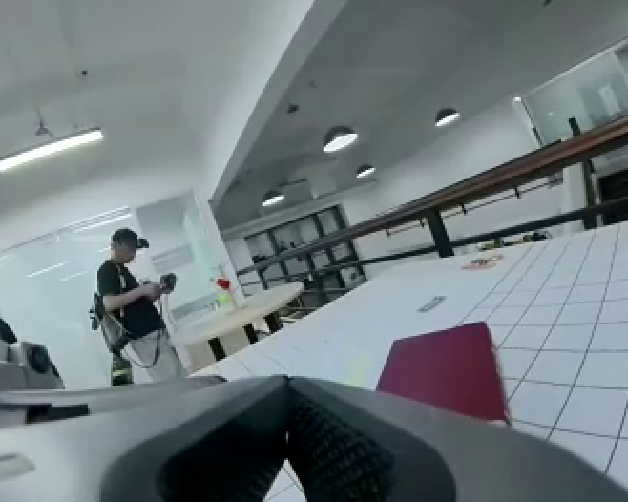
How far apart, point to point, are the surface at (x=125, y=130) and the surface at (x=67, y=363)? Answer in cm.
324.5
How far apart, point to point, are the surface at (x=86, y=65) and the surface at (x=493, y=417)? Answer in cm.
388.3
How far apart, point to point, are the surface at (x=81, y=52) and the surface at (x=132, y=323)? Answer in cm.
281.5
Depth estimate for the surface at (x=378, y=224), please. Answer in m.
1.511
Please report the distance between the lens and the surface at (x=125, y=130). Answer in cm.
332.6
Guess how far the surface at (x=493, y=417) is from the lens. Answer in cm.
23.4
